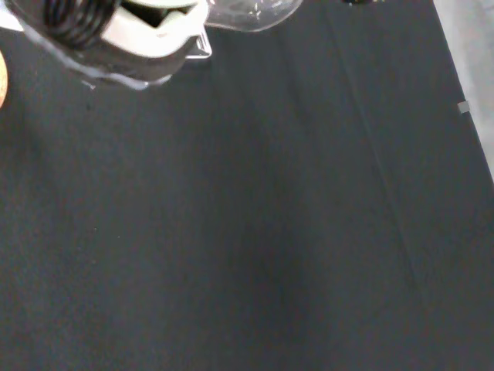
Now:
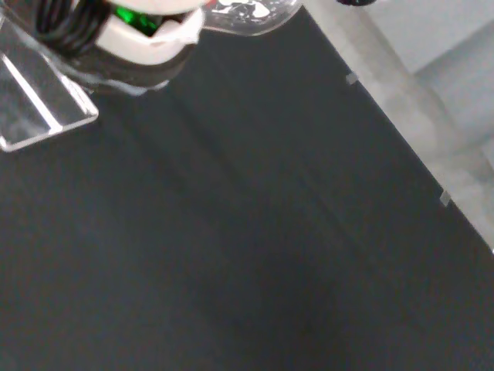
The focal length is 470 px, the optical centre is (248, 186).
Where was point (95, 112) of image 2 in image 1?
[209, 50]
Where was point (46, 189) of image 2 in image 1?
[139, 111]
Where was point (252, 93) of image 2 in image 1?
[364, 86]
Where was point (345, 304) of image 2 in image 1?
[386, 337]
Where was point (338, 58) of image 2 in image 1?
[458, 81]
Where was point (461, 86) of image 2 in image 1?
out of view
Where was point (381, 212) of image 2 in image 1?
[451, 256]
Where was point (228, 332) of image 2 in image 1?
[265, 323]
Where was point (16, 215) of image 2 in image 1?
[102, 125]
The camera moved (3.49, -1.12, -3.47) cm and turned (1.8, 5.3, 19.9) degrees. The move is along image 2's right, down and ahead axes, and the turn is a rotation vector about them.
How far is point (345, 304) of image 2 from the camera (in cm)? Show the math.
Same point in image 1: (386, 337)
Lens distortion: small
Without the rotation = (386, 337) rotated by (-1.8, -5.3, -19.9) degrees = (386, 301)
Shift in x = 386 - 345 = 41 px
Pixels from centre = 386 - 248 = 138 px
Depth = (focal length * move right - pixels from centre * move ahead) / shift = (470 * 3.49 - 138 * (-3.47)) / 41 = (1640.3 - (-478.86)) / 41 = 2119.16 / 41 = 51.7 cm
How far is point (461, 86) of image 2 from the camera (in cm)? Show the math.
Same point in image 1: out of view, so can't triangulate
Depth by eye ≈ 96.5 cm
